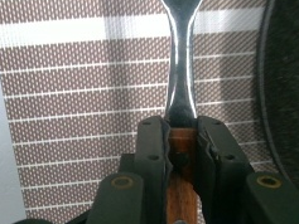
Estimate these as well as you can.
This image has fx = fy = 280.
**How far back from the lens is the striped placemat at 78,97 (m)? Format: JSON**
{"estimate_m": 0.149}

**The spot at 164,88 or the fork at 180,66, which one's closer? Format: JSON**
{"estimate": "fork at 180,66"}

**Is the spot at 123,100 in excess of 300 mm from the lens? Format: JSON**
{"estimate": false}

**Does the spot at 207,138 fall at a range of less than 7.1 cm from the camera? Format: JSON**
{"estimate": false}

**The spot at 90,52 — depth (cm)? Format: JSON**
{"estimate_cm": 14.5}

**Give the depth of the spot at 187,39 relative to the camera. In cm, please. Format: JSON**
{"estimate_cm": 10.2}

